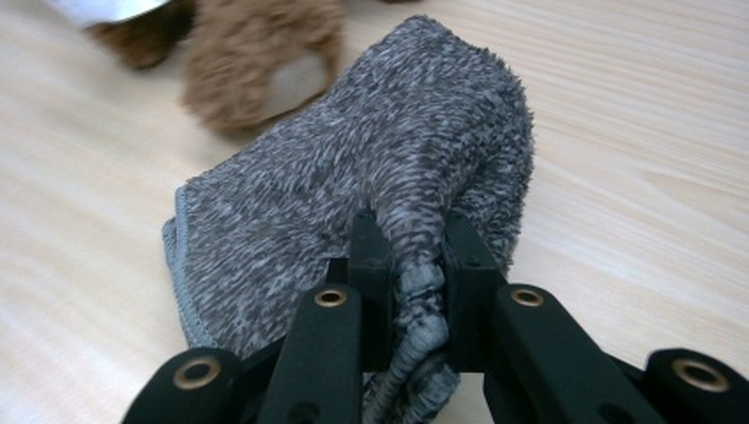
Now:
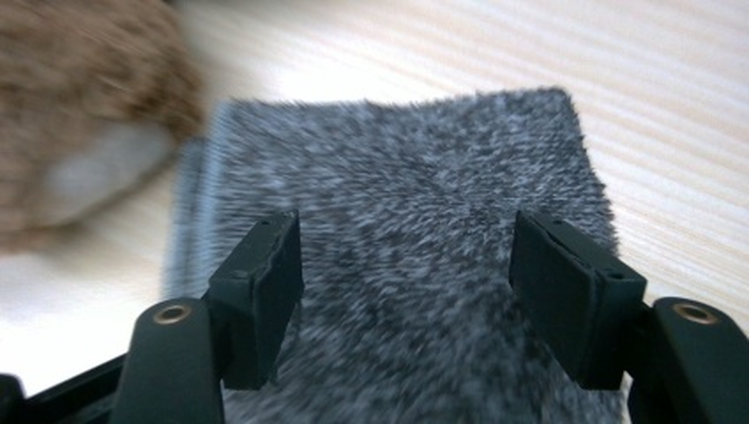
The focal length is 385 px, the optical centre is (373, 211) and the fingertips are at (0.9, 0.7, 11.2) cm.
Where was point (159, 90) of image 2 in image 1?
[331, 35]
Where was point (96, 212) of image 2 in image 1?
[268, 122]
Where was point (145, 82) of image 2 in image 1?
[328, 27]
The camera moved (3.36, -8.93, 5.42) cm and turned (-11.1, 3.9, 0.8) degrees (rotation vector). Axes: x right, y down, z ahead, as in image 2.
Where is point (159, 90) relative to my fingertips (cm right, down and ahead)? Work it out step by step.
Same point in image 1: (331, 35)
Lens distortion: small
With the camera's turn undone = (331, 35) rotated by (11.1, -3.9, -0.8) degrees = (294, -67)
Shift in y = -67 - 90 = -157 px
Pixels from centre = -67 - 211 = -278 px
Depth = (focal length · move down - pixels from centre · move ahead) / shift = (385 · (-8.93) - (-278) · 5.42) / (-157) = (-3438.05 - (-1506.76)) / (-157) = -1931.29 / (-157) = 12.3 cm
Right of the camera = (x - centre x) · depth / focal length = (159 - 373) · 12.3 / 385 = -6.8 cm
Down from the camera = (y - centre y) · depth / focal length = (90 - 211) · 12.3 / 385 = -3.9 cm
From the fingertips = (right, down, depth) - fingertips = (-6.8, -3.9, 12.3) - (0.9, 0.7, 11.2) = (-7.7, -4.6, 1.1) cm
If I closed now, would that point be between the fingertips? no
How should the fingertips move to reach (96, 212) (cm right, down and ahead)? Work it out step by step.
Same point in image 1: (268, 122)
Lens distortion: small
With the camera's turn undone = (268, 122) rotated by (11.1, -3.9, -0.8) degrees = (229, 37)
Shift in y = 37 - 212 = -175 px
Pixels from centre = 37 - 211 = -174 px
Depth = (focal length · move down - pixels from centre · move ahead) / shift = (385 · (-8.93) - (-174) · 5.42) / (-175) = (-3438.05 - (-943.08)) / (-175) = -2494.97 / (-175) = 14.3 cm
Right of the camera = (x - centre x) · depth / focal length = (96 - 373) · 14.3 / 385 = -10.3 cm
Down from the camera = (y - centre y) · depth / focal length = (212 - 211) · 14.3 / 385 = 0.0 cm
From the fingertips = (right, down, depth) - fingertips = (-10.3, 0.0, 14.3) - (0.9, 0.7, 11.2) = (-11.2, -0.7, 3.1) cm
If I closed now, would that point be between the fingertips? no
